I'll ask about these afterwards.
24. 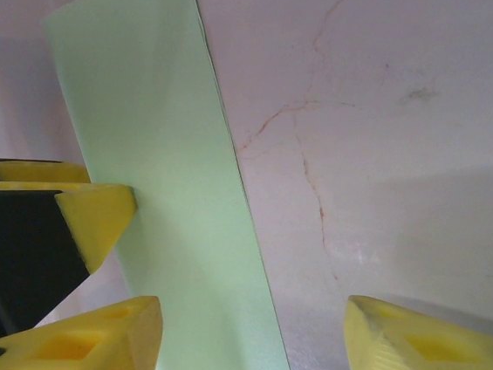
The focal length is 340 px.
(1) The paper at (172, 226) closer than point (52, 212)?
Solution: no
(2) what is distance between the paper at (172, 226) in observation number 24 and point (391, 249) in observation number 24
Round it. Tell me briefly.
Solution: roughly 4 in
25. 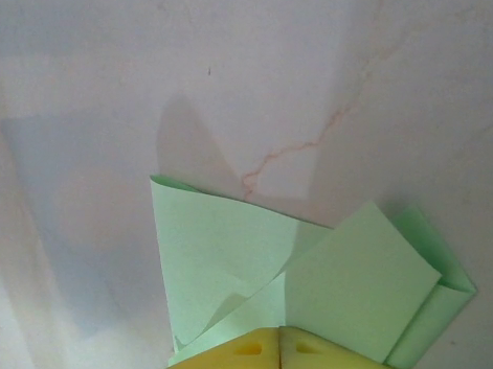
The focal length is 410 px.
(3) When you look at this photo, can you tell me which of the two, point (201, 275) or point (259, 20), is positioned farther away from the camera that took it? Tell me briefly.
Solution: Point (201, 275) sits farther back.
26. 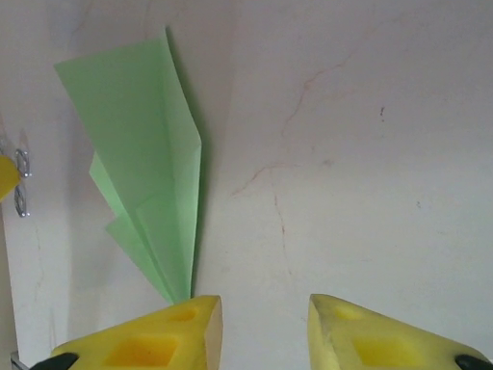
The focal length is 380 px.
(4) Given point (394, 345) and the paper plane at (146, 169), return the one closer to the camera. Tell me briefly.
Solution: That's point (394, 345).
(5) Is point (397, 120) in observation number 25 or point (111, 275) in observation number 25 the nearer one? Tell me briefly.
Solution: It looks like point (397, 120) in observation number 25 is nearer.
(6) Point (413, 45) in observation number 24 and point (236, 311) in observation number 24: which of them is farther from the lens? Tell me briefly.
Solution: It would be point (236, 311) in observation number 24.
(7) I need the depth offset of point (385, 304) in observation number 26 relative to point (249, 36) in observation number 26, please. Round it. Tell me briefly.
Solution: About -2 in.
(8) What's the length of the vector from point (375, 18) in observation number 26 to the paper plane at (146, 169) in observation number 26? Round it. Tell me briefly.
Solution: Roughly 7 in in a straight line.
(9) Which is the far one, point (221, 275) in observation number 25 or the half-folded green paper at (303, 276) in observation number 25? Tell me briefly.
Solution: That's point (221, 275) in observation number 25.
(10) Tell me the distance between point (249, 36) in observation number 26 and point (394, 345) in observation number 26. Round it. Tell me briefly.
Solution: The distance is about 7 in.
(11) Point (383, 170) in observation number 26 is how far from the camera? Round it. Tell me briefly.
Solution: I'd say 6 in.
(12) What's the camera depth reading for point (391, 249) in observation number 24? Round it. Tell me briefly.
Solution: It's 4 in away.
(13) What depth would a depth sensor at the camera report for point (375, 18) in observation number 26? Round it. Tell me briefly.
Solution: Depth: 6 in.
